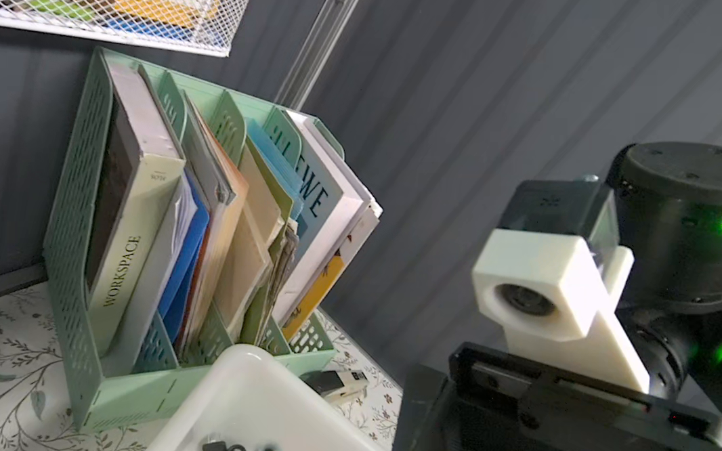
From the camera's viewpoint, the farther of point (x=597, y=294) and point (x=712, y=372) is point (x=712, y=372).
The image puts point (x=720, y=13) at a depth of 63 cm.
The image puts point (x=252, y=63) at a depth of 69 cm.
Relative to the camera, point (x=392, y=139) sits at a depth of 79 cm.
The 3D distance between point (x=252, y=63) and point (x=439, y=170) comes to 33 cm.
